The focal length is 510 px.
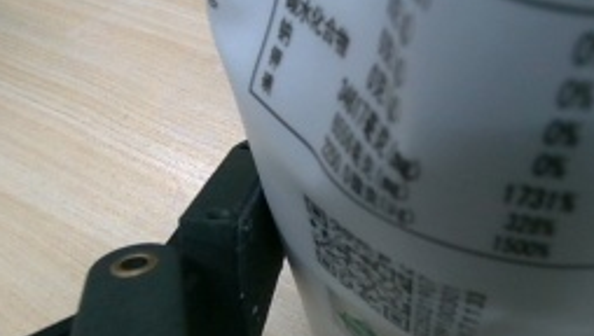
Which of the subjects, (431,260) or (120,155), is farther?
(120,155)

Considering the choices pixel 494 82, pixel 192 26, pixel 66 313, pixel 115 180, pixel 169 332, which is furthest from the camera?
pixel 192 26

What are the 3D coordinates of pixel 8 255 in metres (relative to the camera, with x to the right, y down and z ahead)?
(-0.078, 0.024, 0.155)

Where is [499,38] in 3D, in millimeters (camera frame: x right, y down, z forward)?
(14, -9, 33)

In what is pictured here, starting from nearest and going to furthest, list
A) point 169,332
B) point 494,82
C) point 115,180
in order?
point 494,82 → point 169,332 → point 115,180

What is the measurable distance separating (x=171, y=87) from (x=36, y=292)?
3.20 inches

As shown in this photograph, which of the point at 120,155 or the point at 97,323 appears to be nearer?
the point at 97,323

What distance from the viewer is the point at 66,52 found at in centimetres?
21.3

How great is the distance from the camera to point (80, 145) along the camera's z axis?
179 mm

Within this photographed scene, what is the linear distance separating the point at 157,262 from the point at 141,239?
3.39 inches

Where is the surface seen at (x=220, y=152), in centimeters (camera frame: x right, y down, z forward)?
(-2.4, -0.5, 17.1)

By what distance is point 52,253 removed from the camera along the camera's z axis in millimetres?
154

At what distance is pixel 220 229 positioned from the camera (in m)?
0.074

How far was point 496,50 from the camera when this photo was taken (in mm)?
33

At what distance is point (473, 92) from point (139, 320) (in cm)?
4.5

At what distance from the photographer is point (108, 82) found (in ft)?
0.652

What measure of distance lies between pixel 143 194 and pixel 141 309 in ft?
0.343

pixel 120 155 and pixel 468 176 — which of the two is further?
pixel 120 155

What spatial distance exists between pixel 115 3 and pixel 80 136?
0.266ft

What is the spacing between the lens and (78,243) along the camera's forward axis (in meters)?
0.154

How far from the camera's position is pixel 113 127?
18.3 cm

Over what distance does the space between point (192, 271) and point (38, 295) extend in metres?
0.088

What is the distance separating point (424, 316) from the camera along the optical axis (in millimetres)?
59
